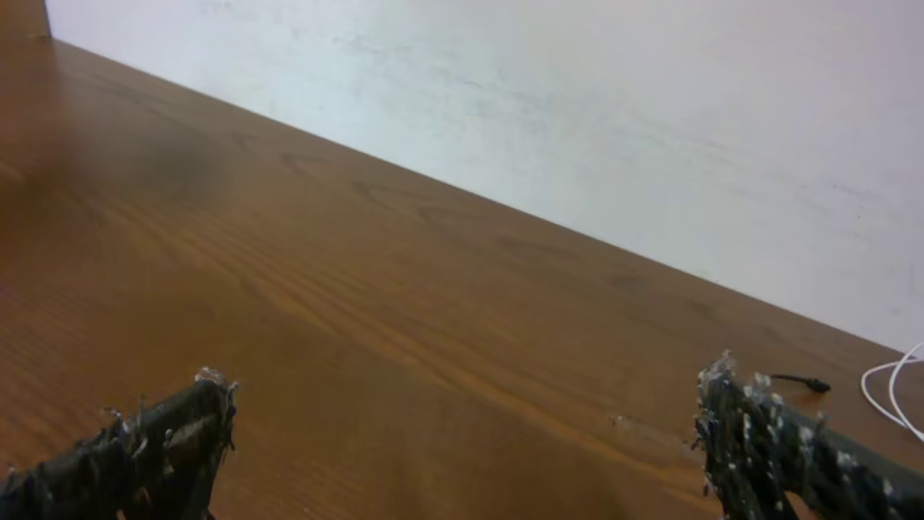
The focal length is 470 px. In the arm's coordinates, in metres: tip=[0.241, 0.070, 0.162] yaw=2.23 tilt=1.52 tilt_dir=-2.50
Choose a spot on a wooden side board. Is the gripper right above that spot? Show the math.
Wooden side board: at (464, 351)
Going straight down, the gripper lands: below the picture
Gap right in the picture ≈ 0.035 m
Gap up in the picture ≈ 0.226 m
Picture right, in the arm's axes = (cos(yaw), sin(yaw)) = (cos(2.23), sin(2.23)) = (-0.612, 0.790)
Picture up, in the arm's axes = (-sin(yaw), cos(yaw)) = (-0.790, -0.612)
Move = gap right × picture right + gap up × picture up = 0.035 × (-0.612, 0.790) + 0.226 × (-0.790, -0.612) = (-0.200, -0.111) m
Goal = tip + move = (0.241, 0.070) + (-0.200, -0.111) = (0.041, -0.041) m
Distance to move = √((-0.200)² + (-0.111)²) = 0.229 m
Lined up (within 0.02 m)? 0.229 ≥ 0.02, so no
